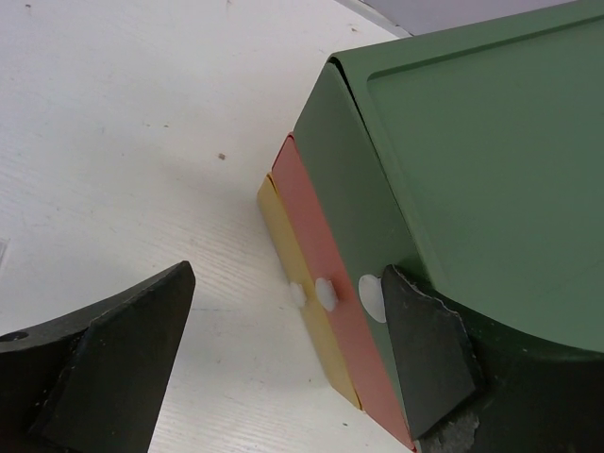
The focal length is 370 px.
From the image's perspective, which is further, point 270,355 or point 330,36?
point 330,36

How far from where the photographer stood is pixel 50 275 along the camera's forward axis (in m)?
0.289

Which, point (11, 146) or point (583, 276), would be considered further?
point (11, 146)

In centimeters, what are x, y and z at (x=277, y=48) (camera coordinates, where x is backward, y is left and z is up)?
(-37.0, 2.5, 18.5)

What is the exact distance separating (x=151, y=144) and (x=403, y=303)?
0.918ft

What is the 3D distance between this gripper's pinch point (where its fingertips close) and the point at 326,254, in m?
0.067

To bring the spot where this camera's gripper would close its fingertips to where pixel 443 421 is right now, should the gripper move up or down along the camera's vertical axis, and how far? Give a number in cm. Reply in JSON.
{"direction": "down", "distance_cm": 2.9}

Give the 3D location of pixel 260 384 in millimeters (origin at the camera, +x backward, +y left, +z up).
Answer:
(-318, 36, -132)

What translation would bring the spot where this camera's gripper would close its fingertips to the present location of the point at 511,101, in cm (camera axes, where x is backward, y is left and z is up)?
(-0.1, -9.2, 7.0)

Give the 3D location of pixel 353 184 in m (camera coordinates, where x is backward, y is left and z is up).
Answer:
(-0.152, -0.021, 0.019)

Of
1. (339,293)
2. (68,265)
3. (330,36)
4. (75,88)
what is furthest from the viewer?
(330,36)

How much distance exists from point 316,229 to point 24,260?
0.783 feet

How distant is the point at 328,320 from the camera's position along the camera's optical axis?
25.6 cm

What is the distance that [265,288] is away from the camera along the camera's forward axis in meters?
0.331

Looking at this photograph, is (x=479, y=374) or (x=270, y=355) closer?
(x=479, y=374)

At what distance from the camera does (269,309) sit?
1.081 ft

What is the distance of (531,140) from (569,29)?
0.197 feet

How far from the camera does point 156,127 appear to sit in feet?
1.074

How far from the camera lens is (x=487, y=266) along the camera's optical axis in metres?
0.135

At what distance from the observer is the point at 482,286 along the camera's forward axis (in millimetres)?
133

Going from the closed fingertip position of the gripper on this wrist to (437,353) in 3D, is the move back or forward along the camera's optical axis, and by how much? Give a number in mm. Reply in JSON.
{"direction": "back", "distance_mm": 57}

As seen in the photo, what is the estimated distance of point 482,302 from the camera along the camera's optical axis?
5.20 inches

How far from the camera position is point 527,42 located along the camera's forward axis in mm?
157

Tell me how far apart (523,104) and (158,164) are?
0.910ft

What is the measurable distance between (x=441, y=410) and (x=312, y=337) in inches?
9.52

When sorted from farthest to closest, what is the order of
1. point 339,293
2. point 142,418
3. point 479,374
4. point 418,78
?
point 339,293, point 418,78, point 142,418, point 479,374

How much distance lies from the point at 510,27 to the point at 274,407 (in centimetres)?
31.0
